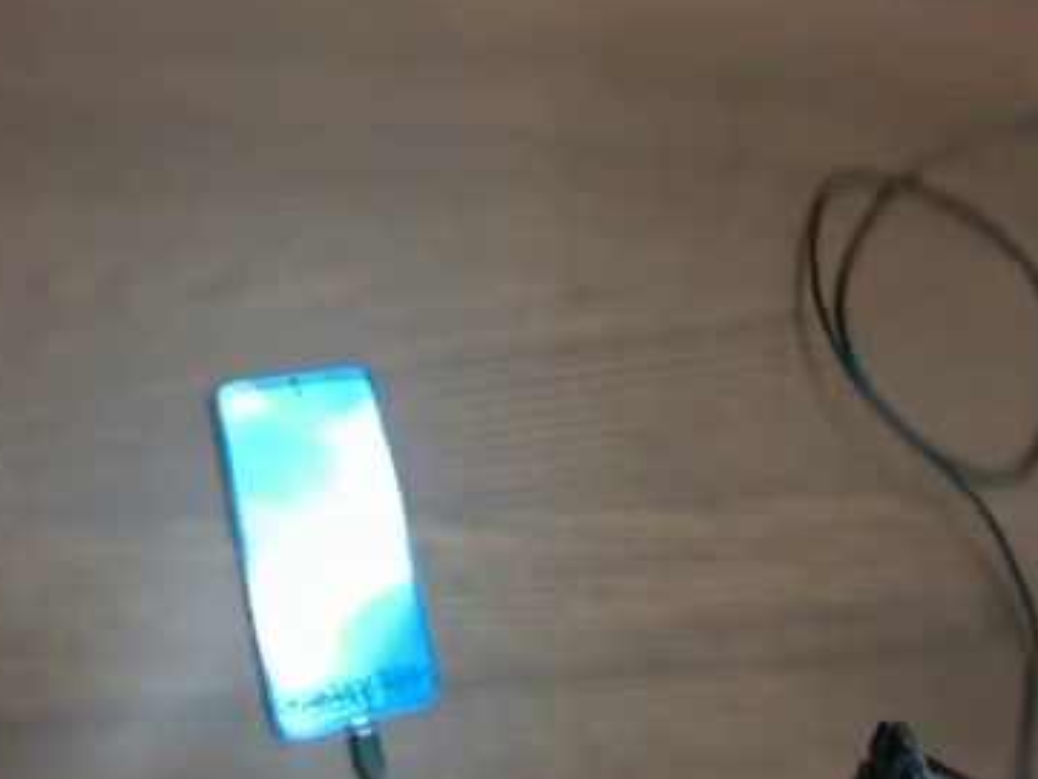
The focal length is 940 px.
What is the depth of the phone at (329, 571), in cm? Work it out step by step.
Physical size ≈ 15.7 cm
Edge pixels: (292, 376), (359, 723)
Size in pixels = √((359 - 292)² + (723 - 376)²) = 353 px
Depth = focal length · physical size / size in pixels = 940 · 15.7 / 353 = 41.8 cm
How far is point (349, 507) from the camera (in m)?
0.423
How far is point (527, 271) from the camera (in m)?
0.493
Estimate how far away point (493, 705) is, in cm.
43.1
